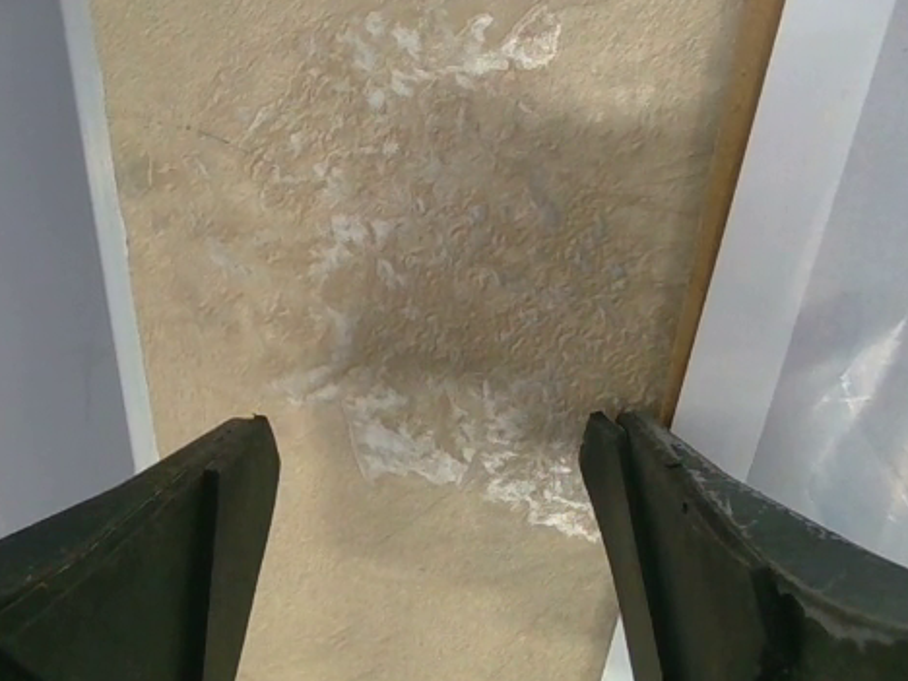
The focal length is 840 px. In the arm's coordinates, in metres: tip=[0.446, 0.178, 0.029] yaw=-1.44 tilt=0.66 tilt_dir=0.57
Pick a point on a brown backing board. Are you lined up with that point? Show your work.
Brown backing board: at (753, 39)
Where the gripper would land if it went straight down: (461, 408)
Gap right in the picture: about 0.047 m
Gap up in the picture: about 0.066 m
Picture right, in the arm's axes = (cos(yaw), sin(yaw)) = (cos(-1.44), sin(-1.44)) = (0.130, -0.991)
Picture up, in the arm's axes = (-sin(yaw), cos(yaw)) = (0.991, 0.130)
Move = gap right * picture right + gap up * picture up = 0.047 * (0.130, -0.991) + 0.066 * (0.991, 0.130) = (0.072, -0.038) m
Target = tip + move = (0.446, 0.178) + (0.072, -0.038) = (0.518, 0.140) m
Length of the move = sqrt(0.072^2 + (-0.038)^2) = 0.081 m
Lined up (within 0.02 m)? 0.081 >= 0.02, so no
